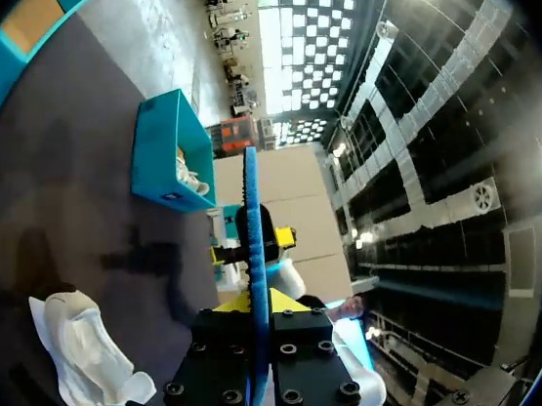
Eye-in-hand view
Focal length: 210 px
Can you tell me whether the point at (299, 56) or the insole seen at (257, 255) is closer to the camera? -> the insole seen at (257, 255)
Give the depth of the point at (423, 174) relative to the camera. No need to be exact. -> 4.3 m
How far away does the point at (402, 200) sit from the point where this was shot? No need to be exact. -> 5.2 m
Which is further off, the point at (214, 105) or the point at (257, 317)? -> the point at (214, 105)
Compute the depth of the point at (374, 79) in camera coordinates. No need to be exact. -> 5.2 m
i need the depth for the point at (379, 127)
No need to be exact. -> 5.9 m
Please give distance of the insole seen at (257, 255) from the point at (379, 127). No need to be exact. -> 7.4 m
